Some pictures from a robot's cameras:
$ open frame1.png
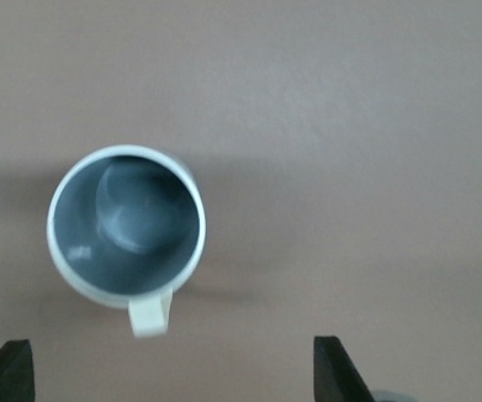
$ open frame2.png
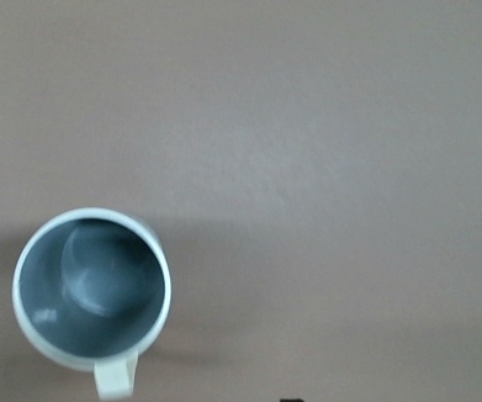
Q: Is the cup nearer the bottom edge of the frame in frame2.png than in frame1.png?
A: Yes.
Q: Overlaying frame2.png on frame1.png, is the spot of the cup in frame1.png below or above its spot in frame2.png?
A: Above.
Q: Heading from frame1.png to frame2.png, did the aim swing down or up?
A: Up.
